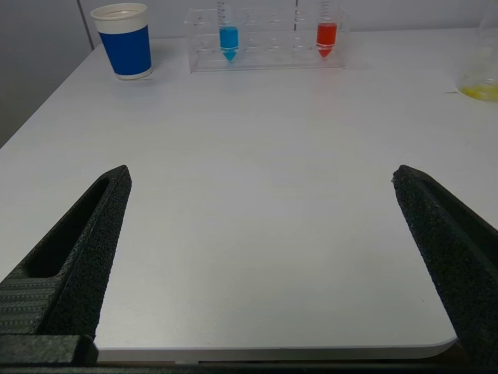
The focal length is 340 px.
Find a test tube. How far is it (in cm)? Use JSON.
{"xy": [228, 29], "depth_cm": 50.3}
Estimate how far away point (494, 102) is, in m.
0.427
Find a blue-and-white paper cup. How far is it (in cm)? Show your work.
Position in the image: (120, 18)
Endpoints: (103, 43), (148, 39)
Apparent size = sqrt((148 - 103)^2 + (43 - 39)^2) = 45 px
Real size ≈ 6.4 cm
Distance from the camera = focal length * real size / apparent size = 340 * 6.4 / 45 = 48.4 cm
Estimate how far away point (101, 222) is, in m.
0.093
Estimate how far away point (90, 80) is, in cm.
52.8
